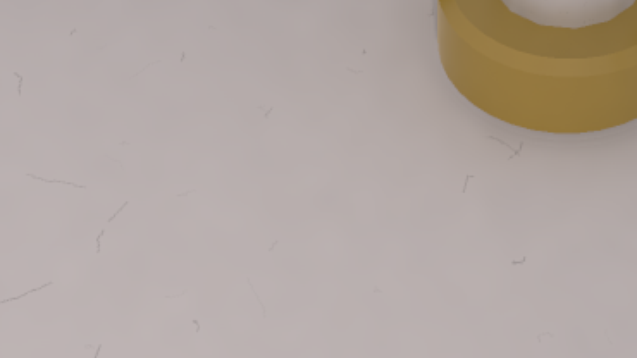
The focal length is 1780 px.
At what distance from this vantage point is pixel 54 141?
60.1cm

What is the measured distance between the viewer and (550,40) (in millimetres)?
570

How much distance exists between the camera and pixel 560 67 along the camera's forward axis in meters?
0.56

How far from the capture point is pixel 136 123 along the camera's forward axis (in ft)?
1.98

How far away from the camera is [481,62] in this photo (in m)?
0.58

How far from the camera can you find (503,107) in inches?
23.04

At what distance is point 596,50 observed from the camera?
0.57 metres

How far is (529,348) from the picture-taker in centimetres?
53.9

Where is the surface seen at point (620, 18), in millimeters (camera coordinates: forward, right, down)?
(574, 95, -51)

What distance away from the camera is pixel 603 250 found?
0.56 m
